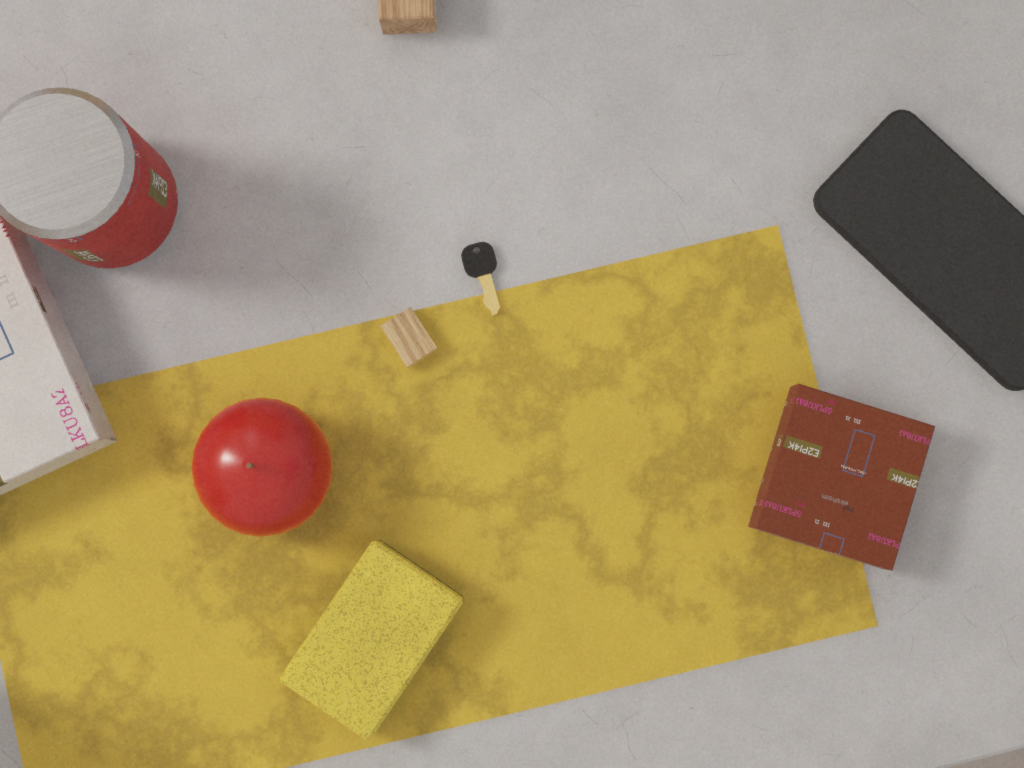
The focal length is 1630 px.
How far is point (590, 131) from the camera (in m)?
0.892
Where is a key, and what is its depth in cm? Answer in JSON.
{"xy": [482, 271], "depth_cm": 88.3}
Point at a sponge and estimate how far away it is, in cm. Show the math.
Position in the image: (372, 639)
Opposite edges: (323, 710), (420, 567)
Size in the image = √((420 − 323)² + (710 − 567)²) = 173 px
True size ≈ 8.9 cm
Distance = focal length × true size ÷ size in the image = 1630 × 8.9 ÷ 173 = 83.9 cm
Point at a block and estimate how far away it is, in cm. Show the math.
Position in the image: (409, 337)
Opposite edges: (395, 316), (422, 358)
Size in the image = √((422 − 395)² + (358 − 316)²) = 50 px
True size ≈ 2.7 cm
Distance = focal length × true size ÷ size in the image = 1630 × 2.7 ÷ 50 = 88.0 cm
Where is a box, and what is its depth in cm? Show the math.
Position in the image: (841, 476)
Opposite edges: (819, 548), (864, 404)
Size in the image = √((864 − 819)² + (548 − 404)²) = 151 px
True size ≈ 7.9 cm
Distance = focal length × true size ÷ size in the image = 1630 × 7.9 ÷ 151 = 85.3 cm
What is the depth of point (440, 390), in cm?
88.2
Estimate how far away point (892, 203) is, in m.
0.881
